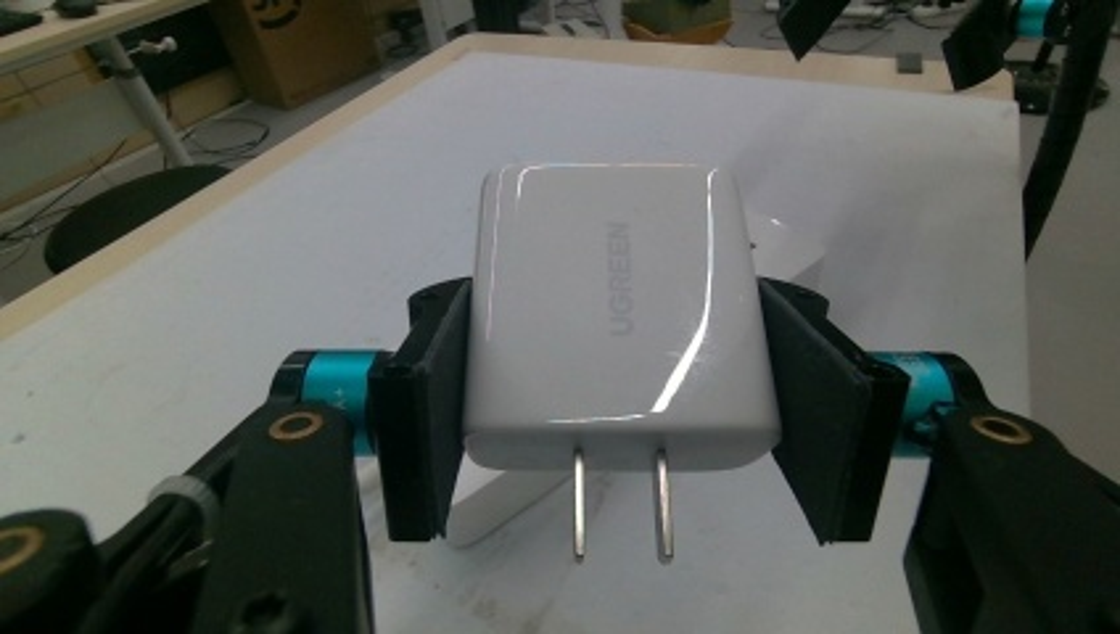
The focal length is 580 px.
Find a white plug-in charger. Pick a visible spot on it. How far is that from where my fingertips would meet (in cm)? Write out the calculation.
Where the fingertips would meet: at (609, 355), depth ≈ 11.4 cm
White plug-in charger: at (619, 384), depth ≈ 8.6 cm
Forward = object depth - fingertip depth = 8.6 - 11.4 = -2.8 cm
Right of the fingertips ≈ -0.1 cm
Down from the fingertips ≈ 0.3 cm
Distance = sqrt(forward^2 + right^2 + down^2) = sqrt((-2.8)^2 + (-0.1)^2 + 0.3^2) = 2.8 cm
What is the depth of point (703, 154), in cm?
41.4
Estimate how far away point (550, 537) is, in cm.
21.5
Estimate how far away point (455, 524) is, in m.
0.203
